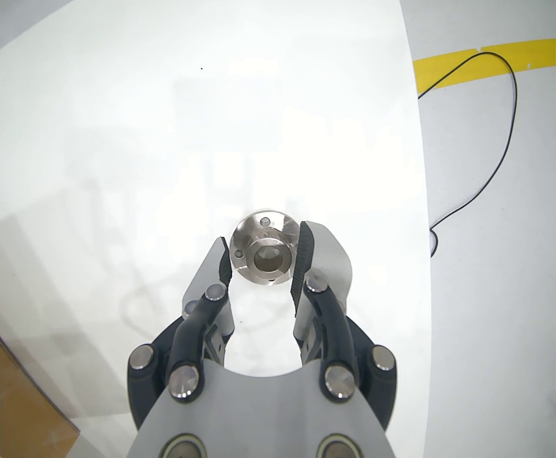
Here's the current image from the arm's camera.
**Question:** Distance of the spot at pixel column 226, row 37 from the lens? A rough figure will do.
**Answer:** 12 cm.

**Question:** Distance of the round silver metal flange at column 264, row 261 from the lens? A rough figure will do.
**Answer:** 12 cm.

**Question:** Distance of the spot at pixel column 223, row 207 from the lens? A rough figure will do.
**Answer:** 15 cm.

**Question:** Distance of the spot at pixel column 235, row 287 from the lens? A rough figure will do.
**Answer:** 16 cm.

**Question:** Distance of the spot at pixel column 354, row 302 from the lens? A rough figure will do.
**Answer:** 17 cm.

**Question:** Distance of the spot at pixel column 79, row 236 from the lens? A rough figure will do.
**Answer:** 15 cm.

